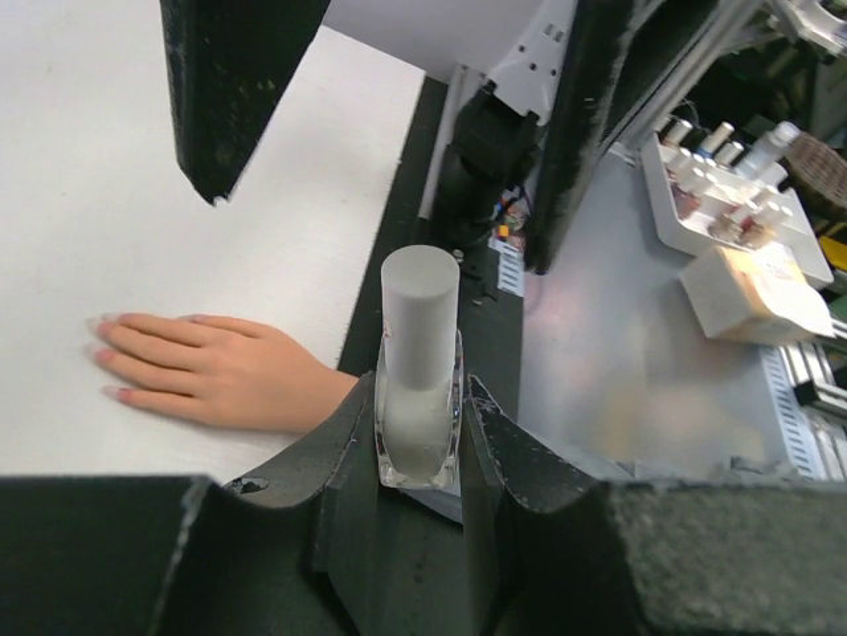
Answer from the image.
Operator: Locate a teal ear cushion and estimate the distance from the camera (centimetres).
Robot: I'd need a view that shows the teal ear cushion, and this one doesn't.
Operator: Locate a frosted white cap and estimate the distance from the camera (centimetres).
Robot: (x=420, y=305), 10.1 centimetres
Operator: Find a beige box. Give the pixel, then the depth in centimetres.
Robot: (x=756, y=293), 57.3 centimetres
